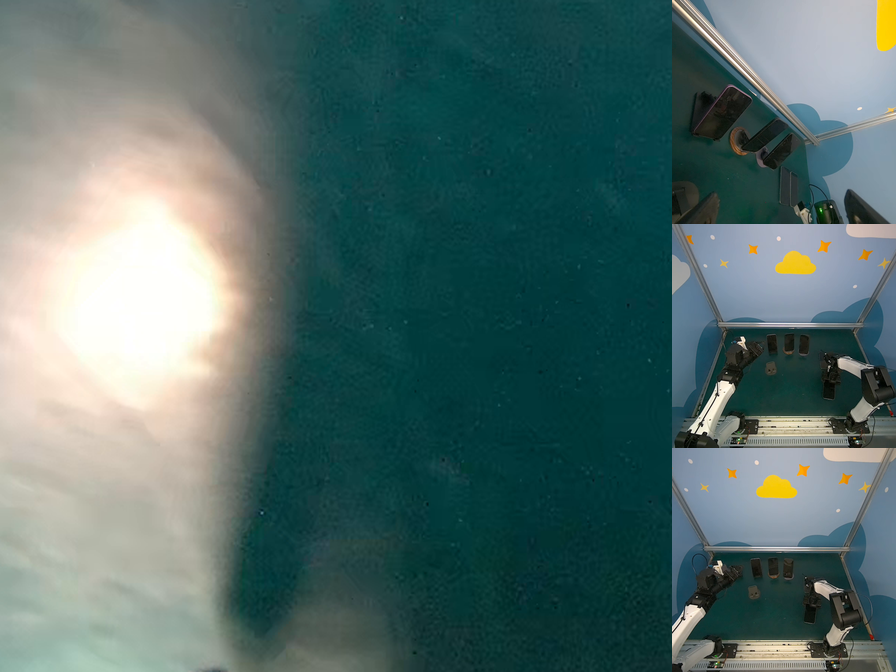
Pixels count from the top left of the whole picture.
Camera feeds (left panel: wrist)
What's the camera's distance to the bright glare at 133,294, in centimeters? 7.9
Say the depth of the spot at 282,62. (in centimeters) 6.4
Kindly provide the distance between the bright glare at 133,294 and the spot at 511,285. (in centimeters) 3.0
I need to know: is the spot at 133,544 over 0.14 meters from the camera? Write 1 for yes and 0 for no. 0
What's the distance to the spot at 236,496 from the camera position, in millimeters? 92
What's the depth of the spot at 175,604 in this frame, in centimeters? 10.3
